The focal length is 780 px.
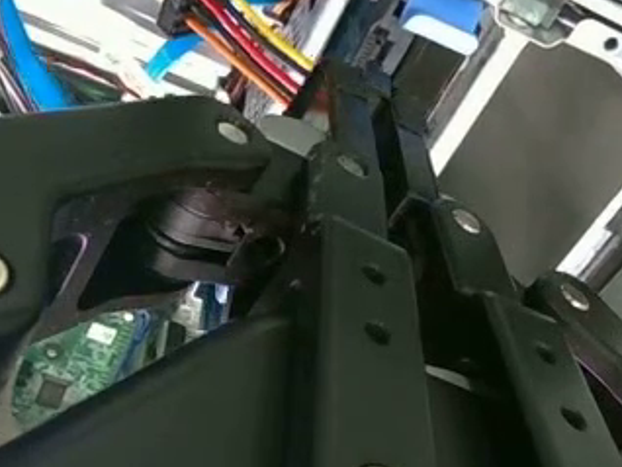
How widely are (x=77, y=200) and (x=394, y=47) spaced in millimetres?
105

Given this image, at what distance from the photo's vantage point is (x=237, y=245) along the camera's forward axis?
0.376 ft

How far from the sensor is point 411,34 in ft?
0.56

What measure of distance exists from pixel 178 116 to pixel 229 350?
3.8 centimetres

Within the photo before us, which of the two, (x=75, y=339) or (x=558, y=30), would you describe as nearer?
(x=558, y=30)

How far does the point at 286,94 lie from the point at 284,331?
9.5cm

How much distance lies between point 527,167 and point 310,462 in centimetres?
21.7

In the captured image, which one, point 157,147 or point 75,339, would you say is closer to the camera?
point 157,147

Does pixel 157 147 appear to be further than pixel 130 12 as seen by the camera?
No

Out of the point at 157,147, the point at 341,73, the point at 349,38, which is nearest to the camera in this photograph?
the point at 157,147

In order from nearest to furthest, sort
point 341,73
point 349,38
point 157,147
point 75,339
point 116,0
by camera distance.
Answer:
point 157,147 → point 341,73 → point 349,38 → point 116,0 → point 75,339

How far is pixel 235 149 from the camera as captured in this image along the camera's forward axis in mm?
109

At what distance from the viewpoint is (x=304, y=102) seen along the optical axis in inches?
5.99

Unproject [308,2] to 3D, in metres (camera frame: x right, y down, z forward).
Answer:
(-0.001, -0.063, 0.208)

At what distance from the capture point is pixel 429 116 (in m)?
0.18

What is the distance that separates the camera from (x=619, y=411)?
108 millimetres

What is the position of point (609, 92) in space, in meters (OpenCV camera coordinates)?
(0.088, -0.041, 0.225)

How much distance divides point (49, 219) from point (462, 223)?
68 mm

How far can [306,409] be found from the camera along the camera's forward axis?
7.3cm

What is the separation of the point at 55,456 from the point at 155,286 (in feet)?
0.17

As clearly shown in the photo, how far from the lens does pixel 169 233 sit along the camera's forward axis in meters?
0.11

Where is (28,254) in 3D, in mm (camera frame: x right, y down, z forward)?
(-27, 2, 74)

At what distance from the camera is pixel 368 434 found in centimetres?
7.0
